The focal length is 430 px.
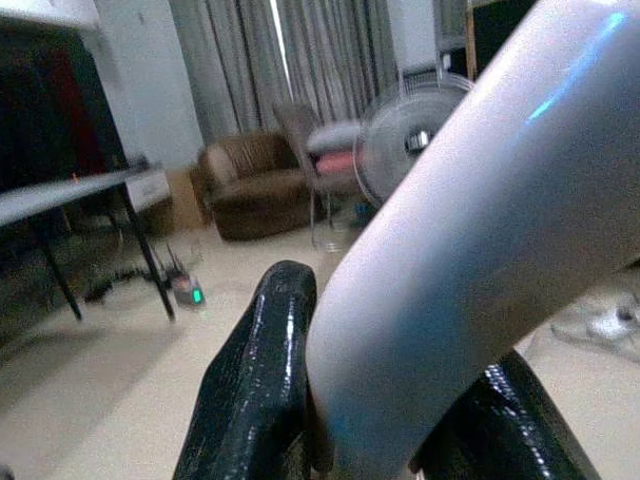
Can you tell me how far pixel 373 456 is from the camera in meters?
0.063

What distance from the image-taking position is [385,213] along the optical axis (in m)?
0.063

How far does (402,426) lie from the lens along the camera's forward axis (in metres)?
0.060

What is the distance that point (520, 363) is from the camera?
0.217 feet

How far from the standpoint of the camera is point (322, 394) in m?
0.061

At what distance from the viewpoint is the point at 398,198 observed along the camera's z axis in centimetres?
6.4

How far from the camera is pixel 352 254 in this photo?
0.063 m

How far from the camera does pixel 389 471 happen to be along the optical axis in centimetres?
6.4

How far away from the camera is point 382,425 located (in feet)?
0.197
